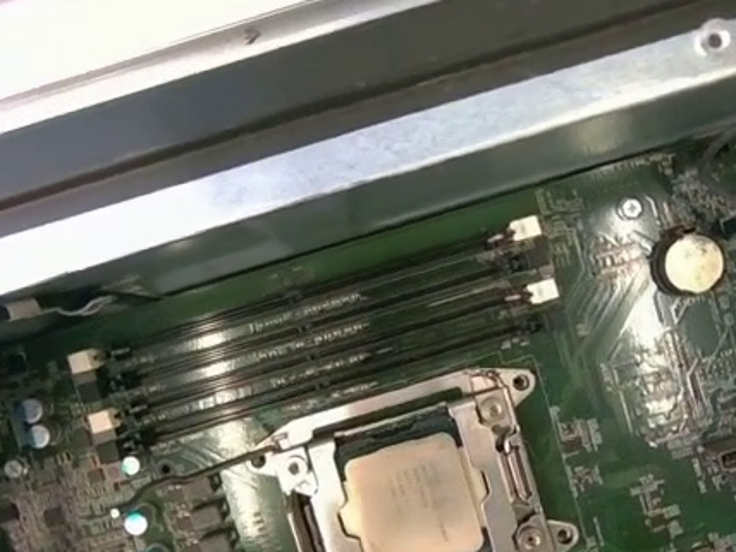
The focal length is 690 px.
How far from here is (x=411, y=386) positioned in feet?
0.76

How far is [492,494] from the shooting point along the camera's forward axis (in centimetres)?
22.2

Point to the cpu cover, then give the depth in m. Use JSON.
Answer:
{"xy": [504, 477], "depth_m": 0.224}

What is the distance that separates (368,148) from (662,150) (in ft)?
0.57

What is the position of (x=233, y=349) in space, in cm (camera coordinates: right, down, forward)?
(-4.6, 2.5, 23.2)

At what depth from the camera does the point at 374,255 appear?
0.23 m

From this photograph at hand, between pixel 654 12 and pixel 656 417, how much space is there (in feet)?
0.58

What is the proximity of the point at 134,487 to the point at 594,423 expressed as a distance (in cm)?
16.0

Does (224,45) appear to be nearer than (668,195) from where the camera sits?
No

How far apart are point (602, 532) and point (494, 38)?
19.8 centimetres

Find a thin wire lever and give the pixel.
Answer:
(208,465)

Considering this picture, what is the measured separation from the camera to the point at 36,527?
0.23m

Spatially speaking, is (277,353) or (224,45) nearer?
(277,353)

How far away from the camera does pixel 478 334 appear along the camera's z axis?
23.0 cm

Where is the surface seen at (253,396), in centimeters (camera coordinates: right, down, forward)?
(-3.9, 4.1, 23.2)

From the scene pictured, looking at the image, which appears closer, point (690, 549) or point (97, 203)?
point (97, 203)

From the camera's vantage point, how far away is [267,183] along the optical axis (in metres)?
0.09

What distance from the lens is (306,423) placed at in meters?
0.23

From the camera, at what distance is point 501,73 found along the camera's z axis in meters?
0.09
